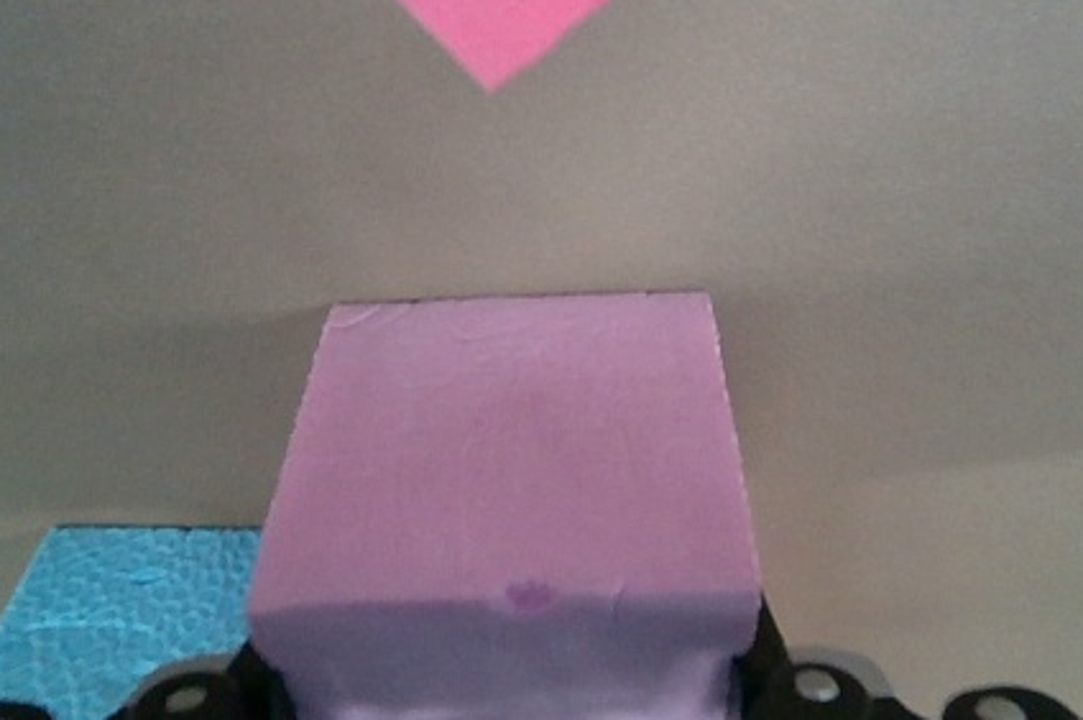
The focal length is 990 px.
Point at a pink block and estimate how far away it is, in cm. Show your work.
Pixel: (512, 522)
Edge pixels: (264, 543), (745, 499)
Apparent size = sqrt((745 - 264)^2 + (543 - 499)^2) = 483 px
Real size: about 6.0 cm
Depth = focal length * real size / apparent size = 990 * 6.0 / 483 = 12.3 cm
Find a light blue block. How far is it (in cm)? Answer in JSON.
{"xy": [113, 603], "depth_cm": 17.5}
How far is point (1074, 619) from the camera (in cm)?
21.5
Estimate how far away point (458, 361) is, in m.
0.148
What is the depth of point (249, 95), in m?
0.144
